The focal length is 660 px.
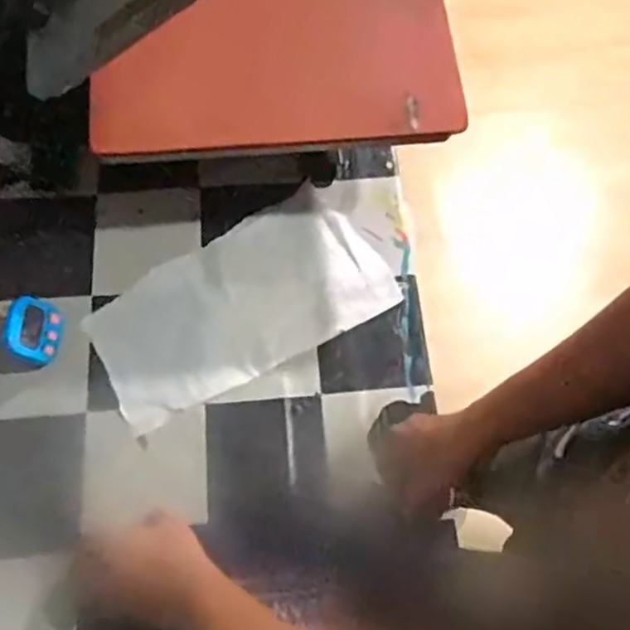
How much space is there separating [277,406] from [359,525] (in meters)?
0.151

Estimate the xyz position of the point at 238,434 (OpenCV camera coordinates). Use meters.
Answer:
(-0.082, 0.128, 0.700)

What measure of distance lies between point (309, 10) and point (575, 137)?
1.361 meters

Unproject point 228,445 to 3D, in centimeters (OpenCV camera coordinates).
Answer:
(-9.2, 13.9, 69.5)

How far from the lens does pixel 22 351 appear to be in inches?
27.57

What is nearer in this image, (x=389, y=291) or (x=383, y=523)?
(x=383, y=523)

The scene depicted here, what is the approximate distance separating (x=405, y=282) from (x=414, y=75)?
273 millimetres

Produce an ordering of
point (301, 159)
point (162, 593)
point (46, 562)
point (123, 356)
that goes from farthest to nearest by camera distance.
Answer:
point (301, 159) > point (123, 356) > point (46, 562) > point (162, 593)

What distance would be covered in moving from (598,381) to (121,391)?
476 mm

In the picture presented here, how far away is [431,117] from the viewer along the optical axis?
88.3 centimetres

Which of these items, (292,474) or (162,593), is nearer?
(162,593)

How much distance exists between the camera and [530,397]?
57.3 centimetres

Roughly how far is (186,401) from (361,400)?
18.9cm

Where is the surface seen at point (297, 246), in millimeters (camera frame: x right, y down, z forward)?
(-21, -81, 777)

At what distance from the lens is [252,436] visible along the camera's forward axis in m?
0.700

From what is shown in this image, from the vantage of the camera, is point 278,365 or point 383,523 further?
point 278,365

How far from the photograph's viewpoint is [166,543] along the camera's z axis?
1.871 ft

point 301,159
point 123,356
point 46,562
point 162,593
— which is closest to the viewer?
point 162,593

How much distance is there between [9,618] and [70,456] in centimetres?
16.0

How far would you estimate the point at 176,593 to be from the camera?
1.685ft

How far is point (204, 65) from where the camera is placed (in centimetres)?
80.6

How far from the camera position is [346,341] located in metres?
0.746

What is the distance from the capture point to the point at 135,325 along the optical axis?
2.406 ft
